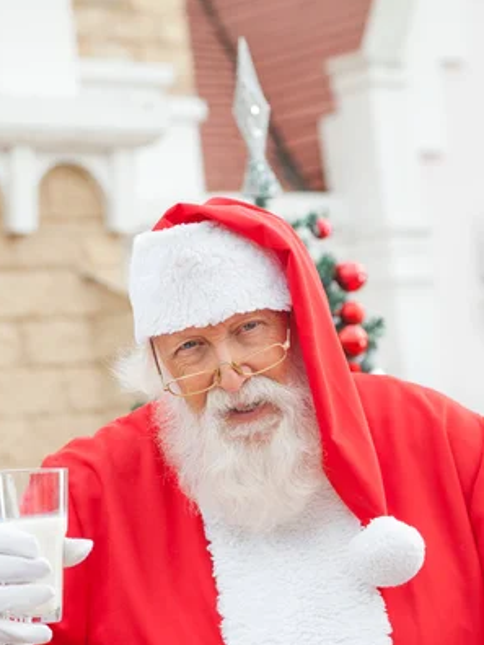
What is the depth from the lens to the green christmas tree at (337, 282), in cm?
379.5
